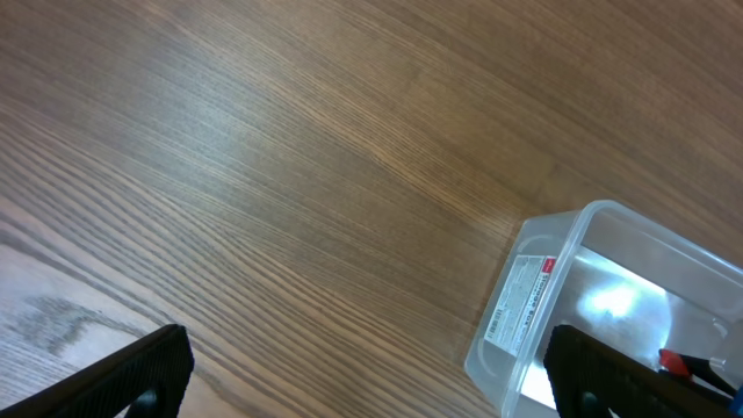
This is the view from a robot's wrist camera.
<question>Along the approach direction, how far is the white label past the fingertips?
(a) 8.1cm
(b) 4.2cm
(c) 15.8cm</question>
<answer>c</answer>
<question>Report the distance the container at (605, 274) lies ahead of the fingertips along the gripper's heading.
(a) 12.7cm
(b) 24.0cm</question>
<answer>b</answer>
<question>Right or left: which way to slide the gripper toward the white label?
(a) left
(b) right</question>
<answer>b</answer>
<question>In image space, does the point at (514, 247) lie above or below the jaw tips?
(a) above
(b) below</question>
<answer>a</answer>
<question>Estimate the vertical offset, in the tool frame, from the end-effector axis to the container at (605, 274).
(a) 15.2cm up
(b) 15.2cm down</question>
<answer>b</answer>
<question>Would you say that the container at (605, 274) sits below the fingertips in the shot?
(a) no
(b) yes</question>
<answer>a</answer>
